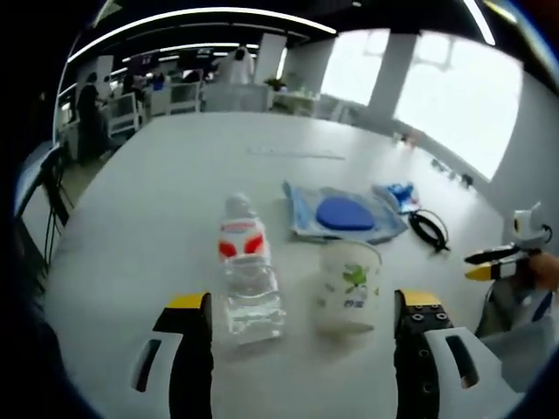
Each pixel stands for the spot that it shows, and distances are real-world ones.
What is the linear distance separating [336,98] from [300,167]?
2.99 m

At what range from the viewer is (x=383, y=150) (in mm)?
818

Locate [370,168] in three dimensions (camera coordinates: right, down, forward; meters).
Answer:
(0.231, -0.146, 0.546)

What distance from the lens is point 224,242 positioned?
16.2 centimetres

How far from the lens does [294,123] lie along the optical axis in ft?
2.66

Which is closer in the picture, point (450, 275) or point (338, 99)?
point (450, 275)

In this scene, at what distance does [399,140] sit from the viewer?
1197 millimetres

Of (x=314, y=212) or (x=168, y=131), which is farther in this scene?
(x=168, y=131)

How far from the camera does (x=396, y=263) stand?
25.8 cm

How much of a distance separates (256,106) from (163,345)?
1.37 m

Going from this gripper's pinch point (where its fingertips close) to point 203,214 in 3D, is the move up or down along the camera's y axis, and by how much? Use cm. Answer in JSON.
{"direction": "up", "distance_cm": 5.2}

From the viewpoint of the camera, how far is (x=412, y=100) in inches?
80.21

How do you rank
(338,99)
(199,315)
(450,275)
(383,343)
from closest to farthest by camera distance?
1. (199,315)
2. (383,343)
3. (450,275)
4. (338,99)

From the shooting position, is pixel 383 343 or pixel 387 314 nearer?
pixel 383 343

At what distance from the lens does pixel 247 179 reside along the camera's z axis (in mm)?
347

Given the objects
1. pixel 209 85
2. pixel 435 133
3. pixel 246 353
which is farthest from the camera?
pixel 435 133

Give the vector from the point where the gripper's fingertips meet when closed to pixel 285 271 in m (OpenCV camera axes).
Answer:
(-0.012, 0.017, 0.088)

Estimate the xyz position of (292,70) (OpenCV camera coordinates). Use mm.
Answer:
(-163, -4076, 4067)

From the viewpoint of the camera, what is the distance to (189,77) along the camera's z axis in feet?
5.16

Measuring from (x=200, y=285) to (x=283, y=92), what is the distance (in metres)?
3.51

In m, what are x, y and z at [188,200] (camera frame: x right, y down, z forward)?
(-0.181, -0.024, 0.268)

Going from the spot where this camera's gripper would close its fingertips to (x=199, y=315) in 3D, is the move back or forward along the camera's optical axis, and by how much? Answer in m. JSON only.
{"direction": "back", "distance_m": 0.051}

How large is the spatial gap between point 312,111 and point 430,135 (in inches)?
76.09

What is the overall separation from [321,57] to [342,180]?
4.78m

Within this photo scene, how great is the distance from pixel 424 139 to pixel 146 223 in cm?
300.7

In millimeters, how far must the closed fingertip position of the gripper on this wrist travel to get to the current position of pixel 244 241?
65

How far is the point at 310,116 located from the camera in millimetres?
2724
